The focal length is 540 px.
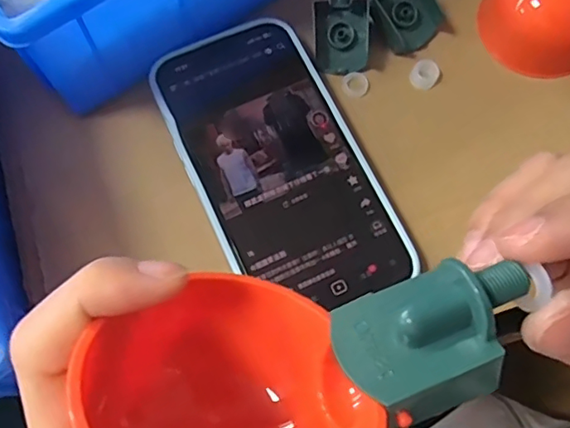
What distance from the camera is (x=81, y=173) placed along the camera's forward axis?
0.256 metres

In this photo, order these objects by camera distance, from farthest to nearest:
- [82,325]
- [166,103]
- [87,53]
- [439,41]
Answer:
[439,41] > [166,103] > [87,53] > [82,325]

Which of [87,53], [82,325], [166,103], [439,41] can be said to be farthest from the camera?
[439,41]

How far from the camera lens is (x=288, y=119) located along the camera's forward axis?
255 mm

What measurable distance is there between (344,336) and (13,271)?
0.175 metres

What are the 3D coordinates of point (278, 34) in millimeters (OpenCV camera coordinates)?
(-3, -88, 267)

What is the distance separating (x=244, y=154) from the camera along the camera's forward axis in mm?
248

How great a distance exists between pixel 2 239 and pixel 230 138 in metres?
0.110

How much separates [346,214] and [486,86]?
10.4 centimetres

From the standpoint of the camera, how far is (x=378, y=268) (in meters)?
0.234

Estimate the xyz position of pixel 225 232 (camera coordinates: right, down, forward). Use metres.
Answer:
(-0.026, 0.008, 0.237)

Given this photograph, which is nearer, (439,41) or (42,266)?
(42,266)

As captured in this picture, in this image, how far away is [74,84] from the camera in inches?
9.53

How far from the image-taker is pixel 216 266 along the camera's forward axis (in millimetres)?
233

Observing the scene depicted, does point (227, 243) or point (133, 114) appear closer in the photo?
point (227, 243)

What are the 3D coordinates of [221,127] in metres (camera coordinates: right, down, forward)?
(-0.029, -0.040, 0.252)

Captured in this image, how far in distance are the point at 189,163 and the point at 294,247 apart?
0.201 ft

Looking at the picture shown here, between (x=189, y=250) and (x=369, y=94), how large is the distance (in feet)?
0.387

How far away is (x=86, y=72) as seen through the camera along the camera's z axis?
0.239 metres

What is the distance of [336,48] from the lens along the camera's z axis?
272 millimetres

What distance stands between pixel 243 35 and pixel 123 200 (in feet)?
0.327

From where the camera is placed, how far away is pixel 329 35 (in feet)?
0.886
